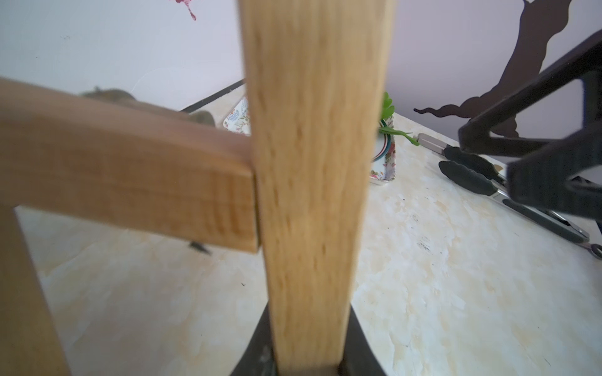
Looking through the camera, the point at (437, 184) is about 37.7 centimetres away.
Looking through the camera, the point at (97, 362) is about 16.9 centimetres away.
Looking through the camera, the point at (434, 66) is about 48.4 centimetres away.
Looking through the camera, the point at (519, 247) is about 31.9 centimetres away.
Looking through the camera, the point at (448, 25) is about 43.4 centimetres away.
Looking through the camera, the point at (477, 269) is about 28.4 centimetres away.
